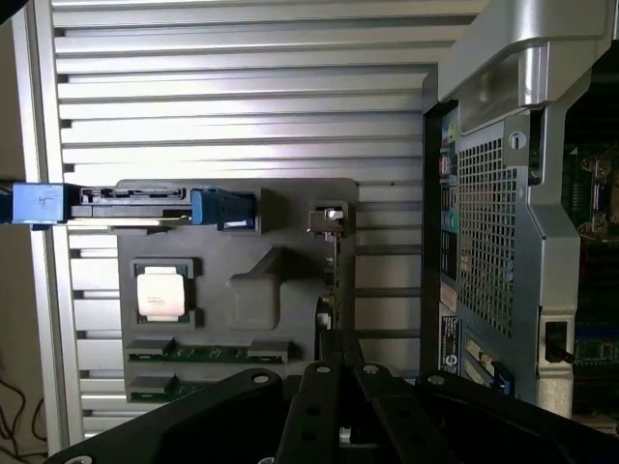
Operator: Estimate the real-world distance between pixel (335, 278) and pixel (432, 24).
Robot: 23.8 cm.
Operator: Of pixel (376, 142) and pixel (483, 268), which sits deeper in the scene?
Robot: Pixel (376, 142).
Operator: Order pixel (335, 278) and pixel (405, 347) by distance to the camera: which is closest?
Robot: Pixel (335, 278).
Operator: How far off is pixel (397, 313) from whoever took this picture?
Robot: 35.1 cm.
